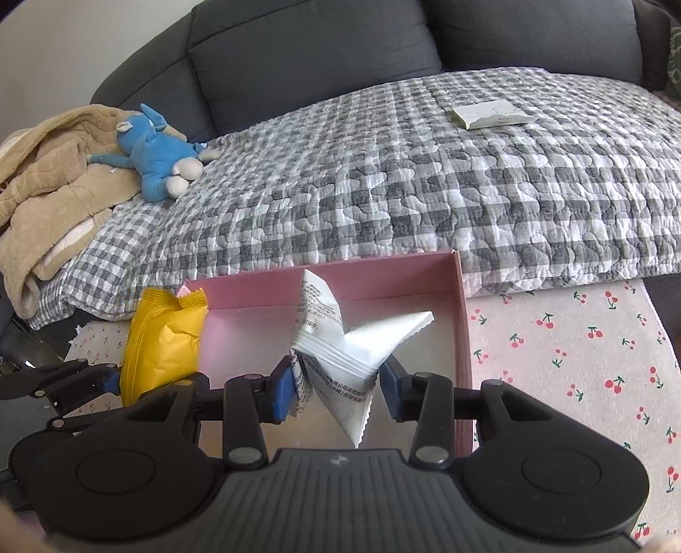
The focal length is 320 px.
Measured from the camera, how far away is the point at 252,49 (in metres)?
0.553

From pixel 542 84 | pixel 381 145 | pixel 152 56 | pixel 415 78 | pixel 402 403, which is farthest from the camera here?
pixel 152 56

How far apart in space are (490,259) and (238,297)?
22.1cm

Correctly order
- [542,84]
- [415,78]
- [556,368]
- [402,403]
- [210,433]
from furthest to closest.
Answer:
[415,78] > [542,84] > [210,433] > [556,368] > [402,403]

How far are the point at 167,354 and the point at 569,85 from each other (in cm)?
69.7

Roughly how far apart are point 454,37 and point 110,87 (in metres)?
1.034

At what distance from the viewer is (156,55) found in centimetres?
61.6

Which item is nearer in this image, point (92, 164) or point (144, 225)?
point (144, 225)

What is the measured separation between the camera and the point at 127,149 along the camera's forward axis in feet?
1.940

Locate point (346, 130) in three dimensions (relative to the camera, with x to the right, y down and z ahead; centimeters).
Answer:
(1.3, -22.8, 41.3)

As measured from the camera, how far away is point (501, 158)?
231 mm

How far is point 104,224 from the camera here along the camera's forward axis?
0.517 meters

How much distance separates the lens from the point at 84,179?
575mm

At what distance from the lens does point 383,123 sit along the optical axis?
14.74 inches

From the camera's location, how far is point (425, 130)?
309 mm

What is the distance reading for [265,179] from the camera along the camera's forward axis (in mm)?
372

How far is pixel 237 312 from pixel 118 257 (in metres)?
0.331

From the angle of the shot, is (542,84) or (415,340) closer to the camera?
(415,340)

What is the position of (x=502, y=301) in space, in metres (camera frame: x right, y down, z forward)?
(0.131, 0.010, 0.229)

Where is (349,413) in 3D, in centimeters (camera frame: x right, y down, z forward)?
(0.5, 5.0, 12.2)

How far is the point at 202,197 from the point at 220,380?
283 millimetres

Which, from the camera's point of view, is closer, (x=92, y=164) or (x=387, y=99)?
(x=387, y=99)

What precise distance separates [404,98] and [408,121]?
0.469ft
